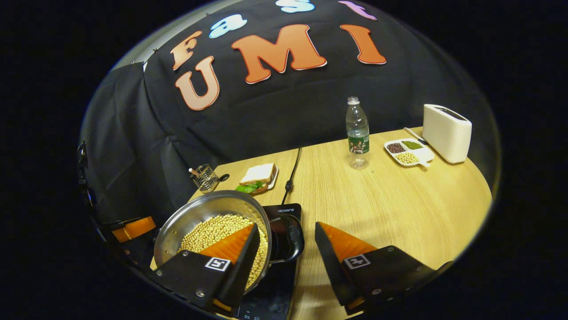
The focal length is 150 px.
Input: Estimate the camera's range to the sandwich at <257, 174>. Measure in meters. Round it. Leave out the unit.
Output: 0.45
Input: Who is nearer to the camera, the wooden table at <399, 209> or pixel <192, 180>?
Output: wooden table at <399, 209>
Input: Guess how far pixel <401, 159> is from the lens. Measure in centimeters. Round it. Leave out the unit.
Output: 32
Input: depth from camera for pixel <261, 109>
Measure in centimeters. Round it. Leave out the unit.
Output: 62
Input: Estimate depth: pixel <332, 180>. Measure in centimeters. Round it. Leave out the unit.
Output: 38
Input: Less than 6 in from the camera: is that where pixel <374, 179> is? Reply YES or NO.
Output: NO
